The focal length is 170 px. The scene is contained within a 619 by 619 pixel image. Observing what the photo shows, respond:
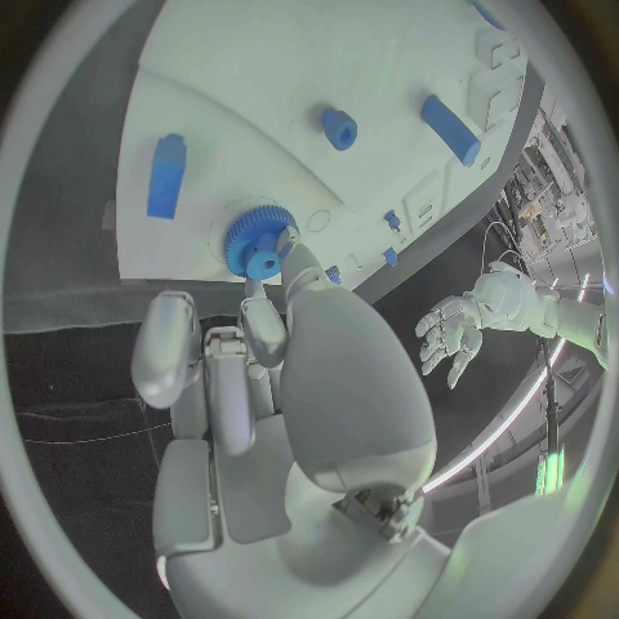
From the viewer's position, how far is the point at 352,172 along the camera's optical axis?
0.319ft

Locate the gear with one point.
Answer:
(258, 246)

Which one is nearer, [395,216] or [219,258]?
[219,258]

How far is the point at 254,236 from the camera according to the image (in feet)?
0.373

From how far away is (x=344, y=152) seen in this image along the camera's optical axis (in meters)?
0.083

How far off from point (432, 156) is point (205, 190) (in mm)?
198

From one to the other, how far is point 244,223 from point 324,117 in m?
0.070

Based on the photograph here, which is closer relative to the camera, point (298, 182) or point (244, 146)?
point (244, 146)

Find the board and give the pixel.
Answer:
(258, 66)

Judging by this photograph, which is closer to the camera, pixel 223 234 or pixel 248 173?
pixel 248 173

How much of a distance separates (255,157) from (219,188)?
0.083 feet

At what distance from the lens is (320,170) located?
0.291ft

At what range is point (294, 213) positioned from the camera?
12.7 cm

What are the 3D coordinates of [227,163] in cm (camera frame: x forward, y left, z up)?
(7.4, 4.0, 6.2)

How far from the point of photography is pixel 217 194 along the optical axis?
0.282 feet

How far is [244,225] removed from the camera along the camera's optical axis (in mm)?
104

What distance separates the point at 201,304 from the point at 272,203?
12.7 centimetres

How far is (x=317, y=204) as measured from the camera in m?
0.129

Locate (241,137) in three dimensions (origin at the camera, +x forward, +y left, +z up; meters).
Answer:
(0.066, 0.031, 0.068)
